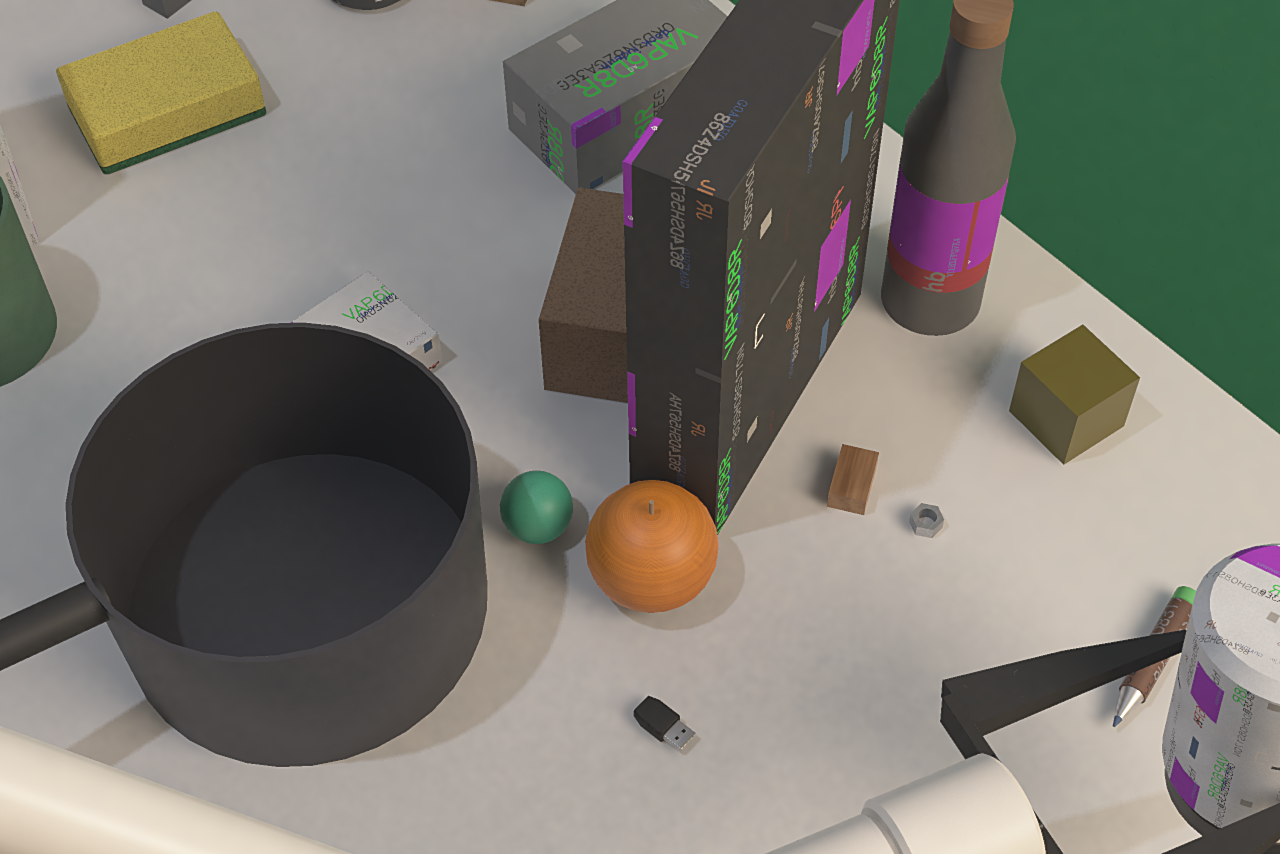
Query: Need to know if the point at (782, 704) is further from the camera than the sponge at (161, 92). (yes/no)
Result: No
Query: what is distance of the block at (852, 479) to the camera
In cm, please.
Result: The camera is separated from the block at (852, 479) by 106.7 centimeters.
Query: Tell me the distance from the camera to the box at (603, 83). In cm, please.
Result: From the viewpoint of this photo, the box at (603, 83) is 118.1 centimeters away.
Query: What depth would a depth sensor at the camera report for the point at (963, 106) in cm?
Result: The range from the camera to the point at (963, 106) is 100.9 centimeters.
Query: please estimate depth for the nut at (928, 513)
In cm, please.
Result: The range from the camera to the nut at (928, 513) is 106.5 centimeters.
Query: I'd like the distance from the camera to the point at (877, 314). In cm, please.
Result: The point at (877, 314) lies at roughly 115.2 centimeters from the camera.
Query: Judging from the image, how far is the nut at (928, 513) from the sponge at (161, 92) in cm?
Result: From the nut at (928, 513) to the sponge at (161, 92) it is 54.8 centimeters.
